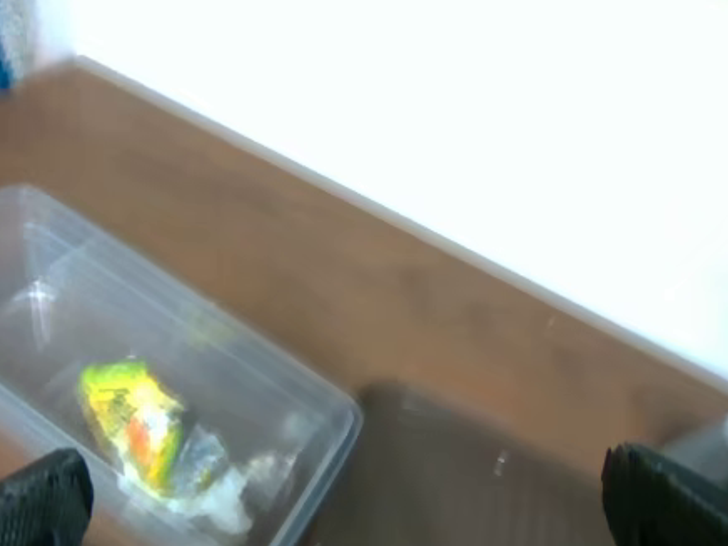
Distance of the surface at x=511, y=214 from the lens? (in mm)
646 millimetres

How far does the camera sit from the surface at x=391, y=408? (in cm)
49.5 centimetres

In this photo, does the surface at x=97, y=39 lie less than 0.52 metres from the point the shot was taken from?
No

